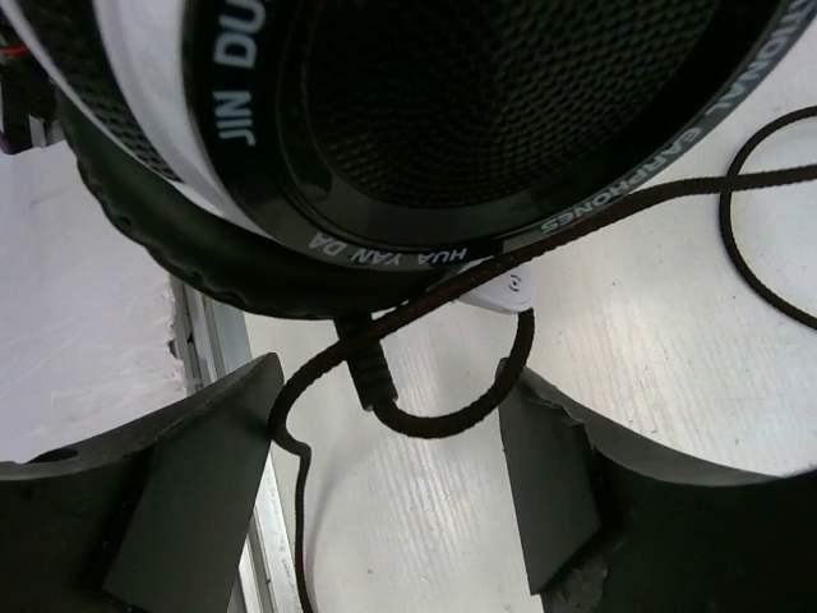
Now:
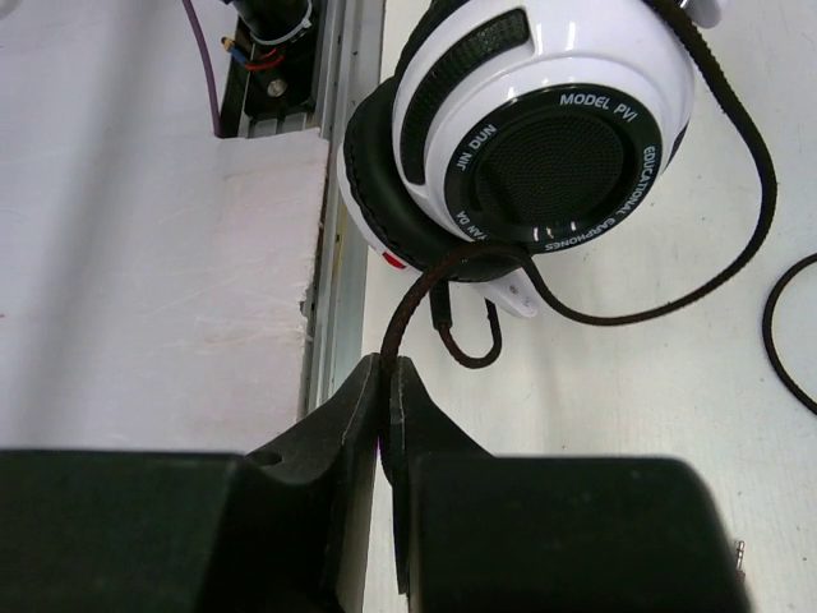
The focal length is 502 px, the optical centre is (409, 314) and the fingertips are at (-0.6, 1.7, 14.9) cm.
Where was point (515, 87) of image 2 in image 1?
out of view
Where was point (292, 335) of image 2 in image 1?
[170, 387]
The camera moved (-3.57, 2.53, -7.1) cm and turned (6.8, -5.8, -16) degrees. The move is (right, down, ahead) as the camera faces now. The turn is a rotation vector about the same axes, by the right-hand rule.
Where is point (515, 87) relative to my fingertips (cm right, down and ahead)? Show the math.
Match in image 1: out of view, so can't triangulate
Depth by eye ~ 13.1 cm
Right of the camera = (x - centre x) * depth / focal length = (515 - 409) * 13.1 / 502 = 2.8 cm
Down from the camera = (y - centre y) * depth / focal length = (87 - 314) * 13.1 / 502 = -5.9 cm
Offset = (right, down, depth) - fingertips = (2.8, -5.9, 13.1) - (-0.6, 1.7, 14.9) = (3.4, -7.6, -1.8) cm
Is that point where the fingertips would close? no
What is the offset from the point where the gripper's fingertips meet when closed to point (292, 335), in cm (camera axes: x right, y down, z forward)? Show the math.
Match in image 1: (170, 387)
Lens distortion: small
Corrected for the turn = (170, 387) rotated by (-6.8, 5.8, 16) degrees = (207, 383)
Shift in x = 207 - 292 = -85 px
Pixels from centre = 207 - 409 = -202 px
Depth = (focal length * move right - pixels from centre * move ahead) / shift = (502 * (-3.57) - (-202) * (-7.1)) / (-85) = (-1792.14 - 1434.2) / (-85) = -3226.34 / (-85) = 38.0 cm
Right of the camera = (x - centre x) * depth / focal length = (292 - 409) * 38.0 / 502 = -8.9 cm
Down from the camera = (y - centre y) * depth / focal length = (335 - 314) * 38.0 / 502 = 1.6 cm
Offset = (right, down, depth) - fingertips = (-8.9, 1.6, 38.0) - (-0.6, 1.7, 14.9) = (-8.3, -0.1, 23.1) cm
Is that point where the fingertips would close? no
